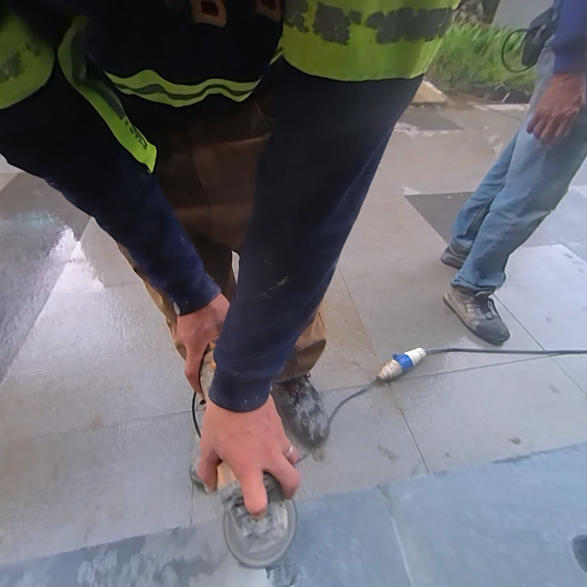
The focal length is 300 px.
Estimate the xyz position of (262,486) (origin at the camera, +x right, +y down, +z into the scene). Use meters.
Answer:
(-0.031, 0.193, 0.303)

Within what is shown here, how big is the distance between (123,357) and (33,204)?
1.56m

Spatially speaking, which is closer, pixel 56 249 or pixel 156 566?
pixel 156 566

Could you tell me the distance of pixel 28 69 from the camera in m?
0.23

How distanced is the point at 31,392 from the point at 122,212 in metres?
0.94

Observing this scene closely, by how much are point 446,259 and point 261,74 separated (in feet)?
4.37

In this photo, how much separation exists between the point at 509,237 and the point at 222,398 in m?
1.04

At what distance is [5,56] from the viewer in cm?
21.7

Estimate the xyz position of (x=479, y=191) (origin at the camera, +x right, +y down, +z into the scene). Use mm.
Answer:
(734, -401, 1201)

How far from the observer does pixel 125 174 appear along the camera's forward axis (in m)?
0.33

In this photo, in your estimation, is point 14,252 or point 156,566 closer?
point 156,566

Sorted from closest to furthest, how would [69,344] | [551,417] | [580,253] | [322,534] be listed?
[322,534], [551,417], [69,344], [580,253]

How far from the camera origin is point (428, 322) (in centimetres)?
115.8

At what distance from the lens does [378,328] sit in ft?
3.68

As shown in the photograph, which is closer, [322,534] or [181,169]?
[322,534]

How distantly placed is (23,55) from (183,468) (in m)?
0.85

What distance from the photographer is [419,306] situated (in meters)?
1.21

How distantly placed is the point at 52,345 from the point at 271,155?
3.822 feet

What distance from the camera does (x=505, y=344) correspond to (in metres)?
1.13

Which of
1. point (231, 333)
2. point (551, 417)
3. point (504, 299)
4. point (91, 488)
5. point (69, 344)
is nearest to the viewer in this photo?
point (231, 333)

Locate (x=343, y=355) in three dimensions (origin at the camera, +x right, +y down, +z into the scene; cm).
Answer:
(17.0, 21.3, 103.8)

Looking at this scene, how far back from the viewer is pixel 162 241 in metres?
0.36

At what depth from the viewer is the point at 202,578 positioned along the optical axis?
0.34 metres
